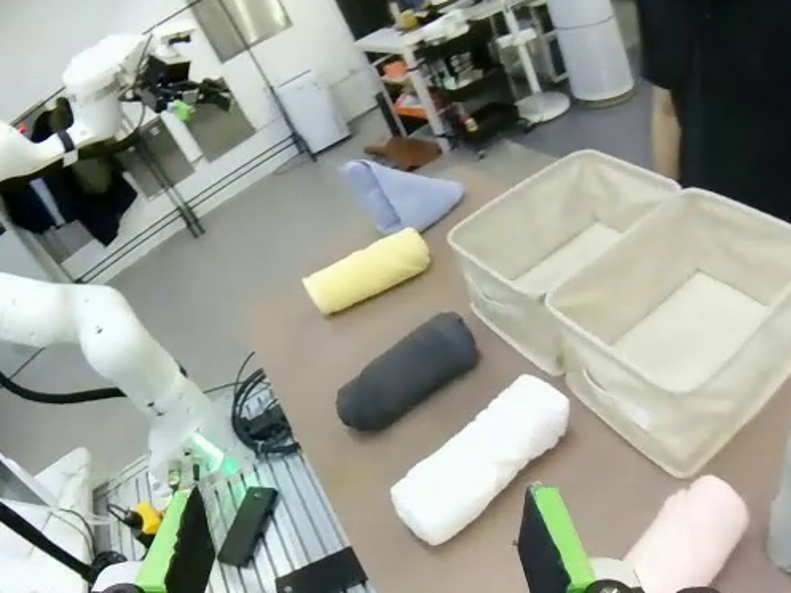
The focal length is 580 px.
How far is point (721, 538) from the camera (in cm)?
42.9
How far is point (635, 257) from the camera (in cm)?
65.4
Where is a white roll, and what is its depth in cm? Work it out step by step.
Position in the image: (442, 494)
Endpoints: (406, 525), (561, 394)
Size in the image = √((561 - 406)² + (525 - 394)²) = 203 px
True size ≈ 22.0 cm
Depth = focal length · true size / size in the image = 580 · 22.0 / 203 = 62.9 cm
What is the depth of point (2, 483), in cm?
88.4
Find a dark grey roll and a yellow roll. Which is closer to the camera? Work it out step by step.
Dark grey roll: pixel (436, 354), depth ≈ 75.8 cm
Yellow roll: pixel (396, 259), depth ≈ 96.3 cm
Comparison: 75.8 < 96.3
Closer: dark grey roll
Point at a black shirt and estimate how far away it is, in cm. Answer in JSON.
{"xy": [758, 56], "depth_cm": 53.0}
